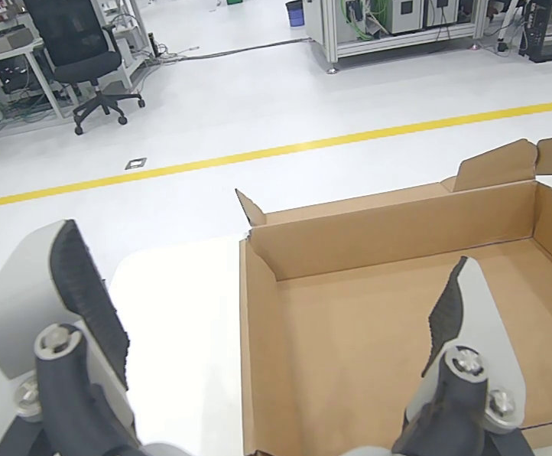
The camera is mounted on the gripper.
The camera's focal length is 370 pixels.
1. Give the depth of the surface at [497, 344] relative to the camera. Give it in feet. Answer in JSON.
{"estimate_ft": 0.3}
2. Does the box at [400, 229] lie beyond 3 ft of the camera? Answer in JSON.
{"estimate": false}
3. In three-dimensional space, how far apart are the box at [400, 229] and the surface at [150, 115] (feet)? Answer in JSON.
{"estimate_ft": 9.4}
